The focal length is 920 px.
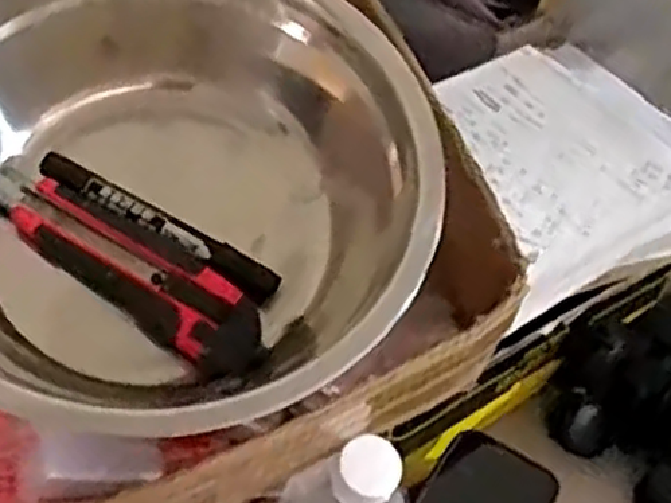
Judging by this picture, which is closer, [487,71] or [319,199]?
[319,199]

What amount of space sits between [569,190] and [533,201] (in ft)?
0.120

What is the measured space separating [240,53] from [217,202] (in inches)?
3.15

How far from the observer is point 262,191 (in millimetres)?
486

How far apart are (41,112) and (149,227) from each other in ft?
0.268

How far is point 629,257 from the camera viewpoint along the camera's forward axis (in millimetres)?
698

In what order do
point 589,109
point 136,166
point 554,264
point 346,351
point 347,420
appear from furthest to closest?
point 589,109, point 554,264, point 136,166, point 347,420, point 346,351

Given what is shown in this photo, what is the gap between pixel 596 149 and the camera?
76.8cm

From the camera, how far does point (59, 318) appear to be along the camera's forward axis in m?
0.434

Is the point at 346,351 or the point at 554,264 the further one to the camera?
the point at 554,264

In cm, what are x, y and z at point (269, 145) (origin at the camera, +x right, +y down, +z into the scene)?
(-3.4, -5.5, 47.9)

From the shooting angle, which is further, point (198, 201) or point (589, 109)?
point (589, 109)

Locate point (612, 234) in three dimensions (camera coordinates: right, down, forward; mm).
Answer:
(207, -13, 695)

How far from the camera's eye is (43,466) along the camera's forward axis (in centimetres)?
37.7

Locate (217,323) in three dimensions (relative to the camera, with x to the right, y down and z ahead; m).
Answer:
(-0.055, 0.033, 0.425)

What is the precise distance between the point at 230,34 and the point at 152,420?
0.668 feet

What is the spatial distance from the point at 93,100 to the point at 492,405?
399 millimetres

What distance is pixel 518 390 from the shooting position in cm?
72.0

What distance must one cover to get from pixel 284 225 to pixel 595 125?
40.6cm

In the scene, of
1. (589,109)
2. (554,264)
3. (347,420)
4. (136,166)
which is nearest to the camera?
(347,420)

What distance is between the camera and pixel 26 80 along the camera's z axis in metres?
0.451

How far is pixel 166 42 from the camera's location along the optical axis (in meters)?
0.458

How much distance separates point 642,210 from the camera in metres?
0.717
